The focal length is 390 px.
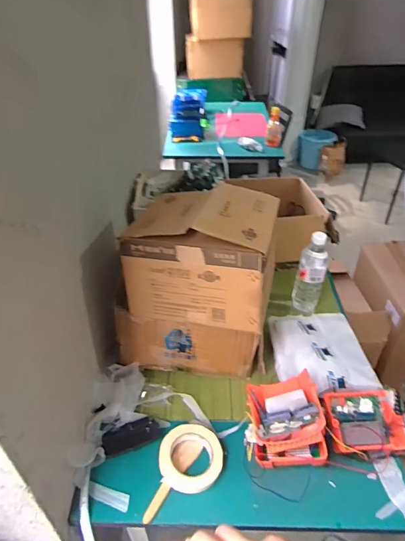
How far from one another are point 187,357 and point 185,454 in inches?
7.39

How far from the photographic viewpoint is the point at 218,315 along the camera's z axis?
2.366 ft

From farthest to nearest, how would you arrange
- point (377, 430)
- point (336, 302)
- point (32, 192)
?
1. point (336, 302)
2. point (377, 430)
3. point (32, 192)

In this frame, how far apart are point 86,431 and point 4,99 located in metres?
0.593

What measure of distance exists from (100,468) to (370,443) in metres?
0.500

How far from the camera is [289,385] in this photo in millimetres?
764

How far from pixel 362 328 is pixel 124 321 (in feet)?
2.828

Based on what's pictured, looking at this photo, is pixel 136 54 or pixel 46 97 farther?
pixel 136 54

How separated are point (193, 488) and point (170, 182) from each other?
3.136 feet

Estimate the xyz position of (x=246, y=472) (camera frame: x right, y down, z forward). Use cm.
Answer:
(8.0, 37.2, 70.7)

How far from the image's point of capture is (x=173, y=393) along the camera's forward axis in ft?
2.724

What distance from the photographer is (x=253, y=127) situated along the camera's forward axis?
2.367 metres

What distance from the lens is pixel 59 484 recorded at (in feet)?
2.086

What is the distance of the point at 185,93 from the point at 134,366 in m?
2.068

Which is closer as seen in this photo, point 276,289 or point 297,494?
point 297,494

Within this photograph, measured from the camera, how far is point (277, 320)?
3.145 feet

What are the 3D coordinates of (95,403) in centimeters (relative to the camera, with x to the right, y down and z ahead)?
(-22.6, 28.1, 81.4)

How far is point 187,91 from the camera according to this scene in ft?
8.156

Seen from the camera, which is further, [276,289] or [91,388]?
[276,289]

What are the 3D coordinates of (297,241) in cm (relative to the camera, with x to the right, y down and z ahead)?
(29.0, -8.8, 119.5)

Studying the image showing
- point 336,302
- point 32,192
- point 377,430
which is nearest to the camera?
point 32,192

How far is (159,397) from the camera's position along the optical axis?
32.76 inches

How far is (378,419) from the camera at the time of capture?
2.504ft
